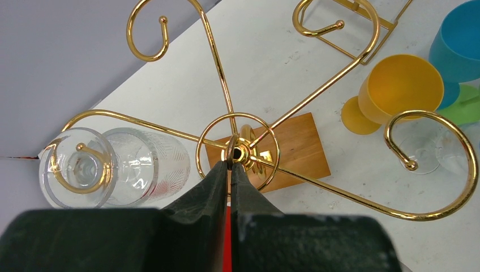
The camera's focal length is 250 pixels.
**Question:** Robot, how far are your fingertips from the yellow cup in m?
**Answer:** 0.297 meters

